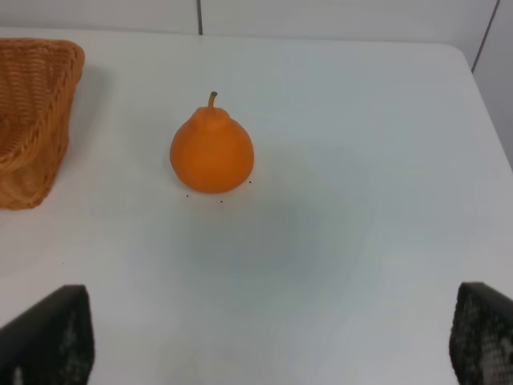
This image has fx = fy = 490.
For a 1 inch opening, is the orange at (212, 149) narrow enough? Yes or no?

No

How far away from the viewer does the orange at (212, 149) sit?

18.1 inches

